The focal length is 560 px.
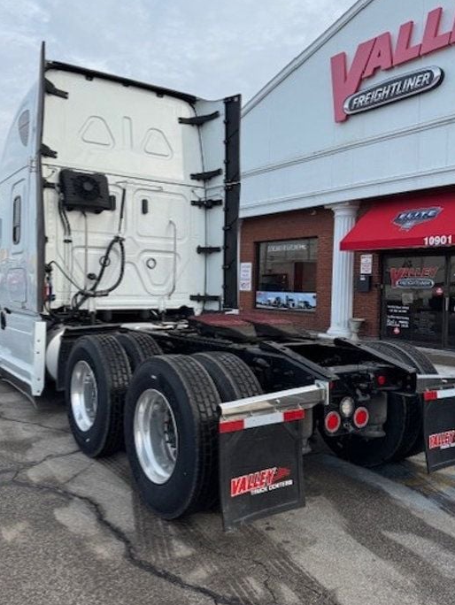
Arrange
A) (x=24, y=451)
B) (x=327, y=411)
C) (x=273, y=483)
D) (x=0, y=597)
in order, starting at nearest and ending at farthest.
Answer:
(x=0, y=597) < (x=273, y=483) < (x=327, y=411) < (x=24, y=451)

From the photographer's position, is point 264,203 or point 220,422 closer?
point 220,422

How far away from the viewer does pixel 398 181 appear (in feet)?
40.1

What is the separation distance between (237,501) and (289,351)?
128 cm

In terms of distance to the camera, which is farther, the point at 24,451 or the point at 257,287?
the point at 257,287

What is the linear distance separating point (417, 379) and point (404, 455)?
0.92m

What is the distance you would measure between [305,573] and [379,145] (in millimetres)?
11367

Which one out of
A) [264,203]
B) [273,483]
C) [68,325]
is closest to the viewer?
[273,483]

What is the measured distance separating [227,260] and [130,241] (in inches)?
48.4

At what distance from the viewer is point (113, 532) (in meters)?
3.49

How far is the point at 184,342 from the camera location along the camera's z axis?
5.03 meters

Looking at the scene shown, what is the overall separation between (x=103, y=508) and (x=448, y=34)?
11310mm

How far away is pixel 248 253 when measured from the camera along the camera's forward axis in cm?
1729

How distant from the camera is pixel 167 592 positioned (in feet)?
9.36

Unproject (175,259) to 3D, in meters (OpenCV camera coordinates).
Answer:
(-0.65, -0.54, 6.95)

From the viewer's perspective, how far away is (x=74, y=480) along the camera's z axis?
436 centimetres

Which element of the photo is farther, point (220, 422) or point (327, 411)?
point (327, 411)

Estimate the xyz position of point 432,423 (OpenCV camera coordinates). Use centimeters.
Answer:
(146, 86, 403)

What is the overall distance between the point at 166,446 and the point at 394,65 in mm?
11204

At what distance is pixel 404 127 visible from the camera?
12.2 m

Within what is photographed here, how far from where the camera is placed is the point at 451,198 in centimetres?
1151

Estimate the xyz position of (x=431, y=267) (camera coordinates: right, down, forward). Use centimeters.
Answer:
(451, -78, 1250)

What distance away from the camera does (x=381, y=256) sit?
13.5 meters
